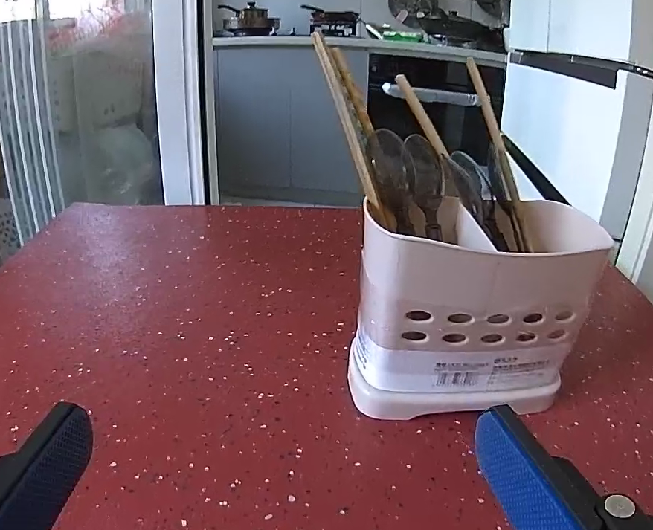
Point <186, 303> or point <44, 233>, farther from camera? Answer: point <44, 233>
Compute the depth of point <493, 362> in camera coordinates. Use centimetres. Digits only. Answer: 24.6
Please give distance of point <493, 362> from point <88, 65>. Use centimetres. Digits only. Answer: 68.7
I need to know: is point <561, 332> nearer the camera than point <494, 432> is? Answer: No
